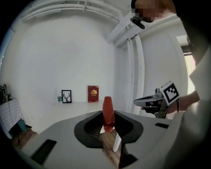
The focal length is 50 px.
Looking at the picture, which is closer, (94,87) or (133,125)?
(133,125)

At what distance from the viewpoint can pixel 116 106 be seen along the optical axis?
1.052 m

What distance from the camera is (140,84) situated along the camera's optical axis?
0.609 meters

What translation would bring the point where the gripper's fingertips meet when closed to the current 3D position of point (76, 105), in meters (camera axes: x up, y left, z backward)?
(-0.235, 0.408, -0.494)

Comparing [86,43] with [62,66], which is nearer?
[62,66]

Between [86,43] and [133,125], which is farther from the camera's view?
[86,43]

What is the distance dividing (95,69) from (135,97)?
2.590ft

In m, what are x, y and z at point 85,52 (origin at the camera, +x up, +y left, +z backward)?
(0.571, 0.352, -0.734)

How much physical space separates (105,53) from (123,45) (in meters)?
0.529

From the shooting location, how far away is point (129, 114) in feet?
0.250

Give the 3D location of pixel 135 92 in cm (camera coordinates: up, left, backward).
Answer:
(-10.5, -44.8, -68.3)

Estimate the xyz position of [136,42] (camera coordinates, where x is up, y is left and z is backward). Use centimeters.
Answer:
(70.6, -50.6, -60.3)

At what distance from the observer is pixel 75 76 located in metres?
0.702

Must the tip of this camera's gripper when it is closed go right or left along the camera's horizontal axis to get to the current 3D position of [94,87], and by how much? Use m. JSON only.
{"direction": "left", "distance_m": 0.189}

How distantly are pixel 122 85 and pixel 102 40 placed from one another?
107.6 cm

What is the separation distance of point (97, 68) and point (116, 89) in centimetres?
57.2

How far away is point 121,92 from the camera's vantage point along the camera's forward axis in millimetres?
1094

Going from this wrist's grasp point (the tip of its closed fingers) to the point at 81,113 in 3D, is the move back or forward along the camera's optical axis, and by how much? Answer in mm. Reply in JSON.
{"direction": "forward", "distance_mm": 335}

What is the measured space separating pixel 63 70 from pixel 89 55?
503 millimetres

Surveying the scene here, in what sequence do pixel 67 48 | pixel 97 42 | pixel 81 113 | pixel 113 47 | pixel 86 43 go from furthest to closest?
pixel 113 47, pixel 97 42, pixel 86 43, pixel 67 48, pixel 81 113

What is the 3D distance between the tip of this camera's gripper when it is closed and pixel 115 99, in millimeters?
973

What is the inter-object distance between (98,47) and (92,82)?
0.705 metres

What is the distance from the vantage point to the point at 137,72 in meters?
0.656

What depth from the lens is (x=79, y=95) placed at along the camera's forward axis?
733mm

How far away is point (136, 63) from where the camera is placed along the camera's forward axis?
0.657 metres

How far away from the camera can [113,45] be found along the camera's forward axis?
971mm

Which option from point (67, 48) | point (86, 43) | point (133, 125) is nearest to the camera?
point (133, 125)
